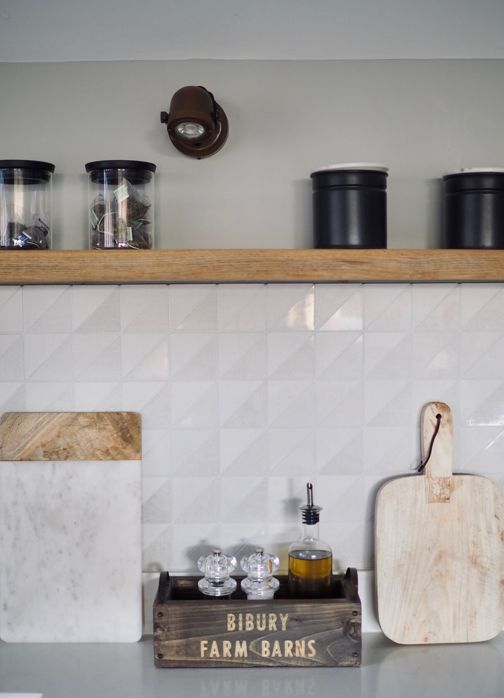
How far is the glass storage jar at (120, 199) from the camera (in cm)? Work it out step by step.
Opposite edges: (120, 160), (120, 248)
True size ~ 17.1 cm
Size in pixels = 248 - 160 = 88 px
Focal length ~ 600 px
Distance from the camera = focal length * true size / size in pixels = 600 * 17.1 / 88 = 116.6 cm
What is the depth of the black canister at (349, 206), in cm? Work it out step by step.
Opposite edges: (349, 164), (349, 248)
True size ~ 16.1 cm
Size in pixels = 248 - 164 = 84 px
Distance from the camera = focal length * true size / size in pixels = 600 * 16.1 / 84 = 115.0 cm
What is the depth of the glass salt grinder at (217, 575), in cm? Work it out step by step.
Opposite edges: (217, 548), (217, 596)
True size ~ 9.8 cm
Size in pixels = 596 - 548 = 48 px
Distance from the camera = focal length * true size / size in pixels = 600 * 9.8 / 48 = 122.5 cm
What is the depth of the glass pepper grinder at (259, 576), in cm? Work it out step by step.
Opposite edges: (258, 547), (258, 599)
True size ~ 10.6 cm
Size in pixels = 599 - 547 = 52 px
Distance from the camera = focal length * true size / size in pixels = 600 * 10.6 / 52 = 122.3 cm
